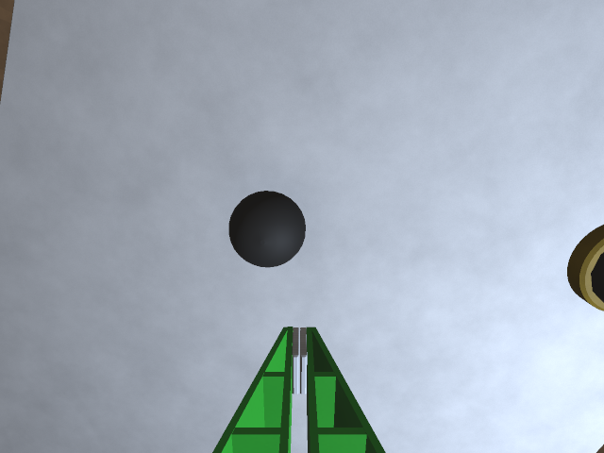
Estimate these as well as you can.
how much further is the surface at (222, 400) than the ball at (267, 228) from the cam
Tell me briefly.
I'd say 13.5 centimetres.

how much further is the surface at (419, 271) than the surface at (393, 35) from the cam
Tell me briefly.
I'd say 6.3 centimetres.

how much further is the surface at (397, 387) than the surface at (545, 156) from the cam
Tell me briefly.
I'd say 8.2 centimetres.

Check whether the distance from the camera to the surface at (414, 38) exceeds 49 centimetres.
No.

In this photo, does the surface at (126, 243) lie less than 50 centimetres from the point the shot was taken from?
Yes.

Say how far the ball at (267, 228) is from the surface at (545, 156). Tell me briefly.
Estimated: 25.5 centimetres.

